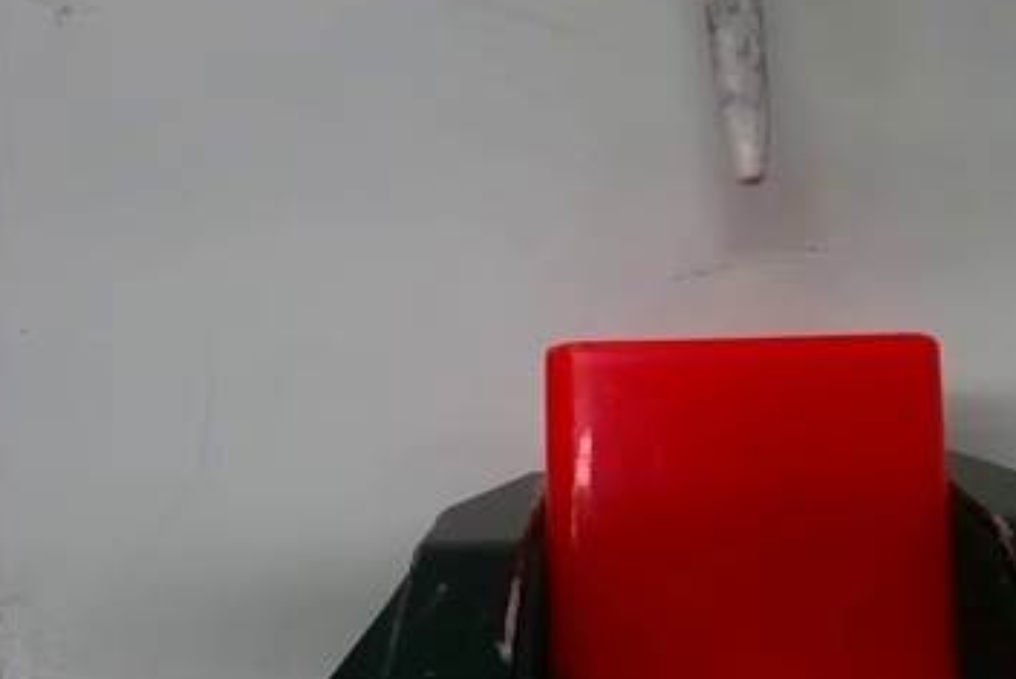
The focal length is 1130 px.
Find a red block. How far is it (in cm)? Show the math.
Position in the image: (746, 509)
Edge pixels: (550, 550), (948, 540)
Span in the image = √((948 - 550)² + (550 - 540)²) = 398 px
Actual span ≈ 2.9 cm
Depth = focal length · actual span / span in the image = 1130 · 2.9 / 398 = 8.2 cm
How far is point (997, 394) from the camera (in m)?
0.101
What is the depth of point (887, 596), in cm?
8.0
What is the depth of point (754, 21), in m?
0.102
